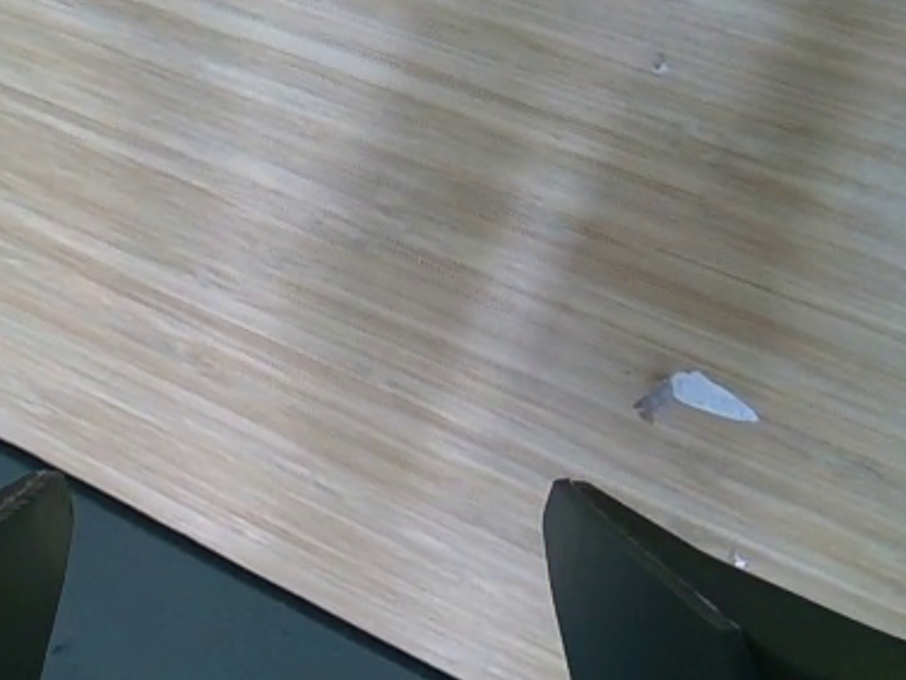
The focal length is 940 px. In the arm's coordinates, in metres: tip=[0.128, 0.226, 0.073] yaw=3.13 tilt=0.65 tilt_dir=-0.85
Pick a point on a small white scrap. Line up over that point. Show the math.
Small white scrap: at (686, 388)
Going straight down, the gripper lands at: (436, 374)
Gap right in the picture ≈ 0.050 m
Gap up in the picture ≈ 0.007 m
Picture right, in the arm's axes = (cos(yaw), sin(yaw)) = (cos(3.13), sin(3.13)) = (-1.000, 0.012)
Picture up, in the arm's axes = (-sin(yaw), cos(yaw)) = (-0.012, -1.000)
Move = gap right × picture right + gap up × picture up = 0.050 × (-1.000, 0.012) + 0.007 × (-0.012, -1.000) = (-0.050, -0.006) m
Goal = tip + move = (0.128, 0.226) + (-0.050, -0.006) = (0.078, 0.220) m
Distance to move = √((-0.050)² + (-0.006)²) = 0.050 m
Lined up already (within 0.02 m)? 0.050 ≥ 0.02, so no
